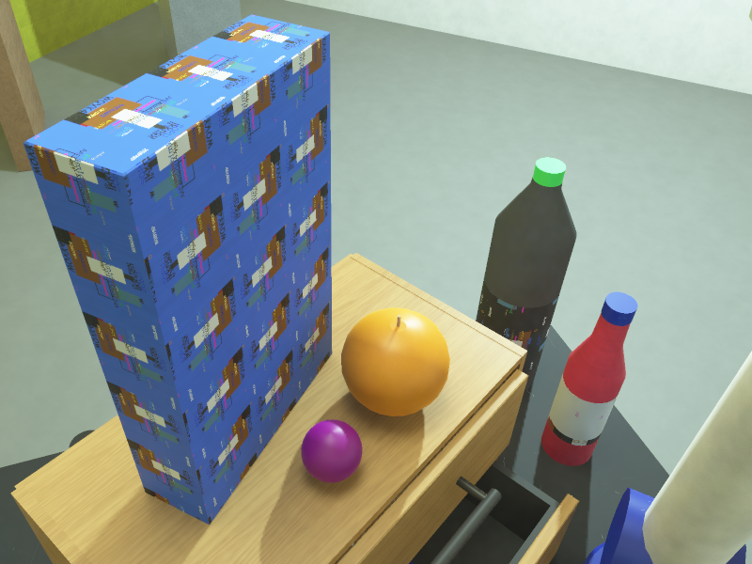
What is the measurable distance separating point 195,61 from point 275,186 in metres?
0.08

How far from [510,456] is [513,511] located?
109 mm

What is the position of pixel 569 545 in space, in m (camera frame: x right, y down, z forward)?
(0.202, 0.276, 0.700)

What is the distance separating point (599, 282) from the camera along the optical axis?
2.24 metres

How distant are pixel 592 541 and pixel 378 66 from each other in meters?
3.09

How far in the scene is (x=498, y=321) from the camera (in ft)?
2.53

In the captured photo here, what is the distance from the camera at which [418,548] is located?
55.4cm

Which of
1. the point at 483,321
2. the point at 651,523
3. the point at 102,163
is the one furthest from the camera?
the point at 483,321

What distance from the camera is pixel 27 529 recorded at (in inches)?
27.16

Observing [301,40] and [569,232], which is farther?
[569,232]

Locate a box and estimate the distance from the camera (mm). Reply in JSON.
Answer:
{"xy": [202, 248], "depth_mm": 337}

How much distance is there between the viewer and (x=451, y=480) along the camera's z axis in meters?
0.54

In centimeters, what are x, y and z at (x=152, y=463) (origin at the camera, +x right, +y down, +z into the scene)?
(-14.3, 11.7, 43.0)

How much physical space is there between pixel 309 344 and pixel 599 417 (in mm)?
365

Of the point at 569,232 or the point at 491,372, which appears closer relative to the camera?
the point at 491,372

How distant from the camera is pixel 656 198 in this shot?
263.0 cm

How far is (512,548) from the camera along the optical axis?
26.88 inches

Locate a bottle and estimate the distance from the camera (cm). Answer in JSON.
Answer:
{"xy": [589, 385], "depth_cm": 68.4}

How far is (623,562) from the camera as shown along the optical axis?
553mm
